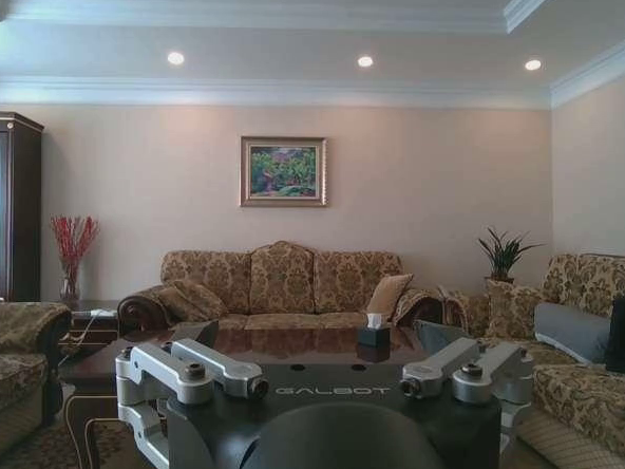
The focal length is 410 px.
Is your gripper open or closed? It looks open
Identify the one closer to the camera: the spot at (449, 162) or the table located at (281, 344). Answer in JSON. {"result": "table located at (281, 344)"}
What distance separates the tissue box located at (375, 334) from the camera in feet? Answer in JSON. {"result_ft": 6.8}
Between the table located at (281, 344) and the patterned sofa located at (281, 283), what's the distance in feet? Answer in JSON. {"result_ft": 4.5}
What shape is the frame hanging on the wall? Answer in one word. Rectangular
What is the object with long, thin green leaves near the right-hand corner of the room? It is a potted plant.
Between the spot at (523, 19) and the tissue box located at (375, 334), how far is it in feet? Answer in JSON. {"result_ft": 7.8}
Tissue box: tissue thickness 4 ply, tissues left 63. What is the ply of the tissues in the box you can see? The tissues in the box are 4 ply.
